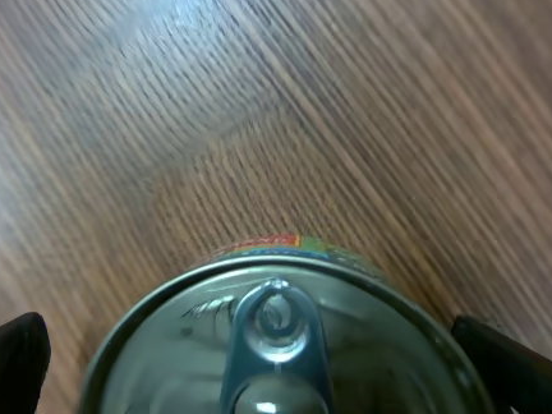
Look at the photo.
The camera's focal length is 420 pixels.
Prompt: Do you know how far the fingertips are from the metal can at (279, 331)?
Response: 2.6 cm

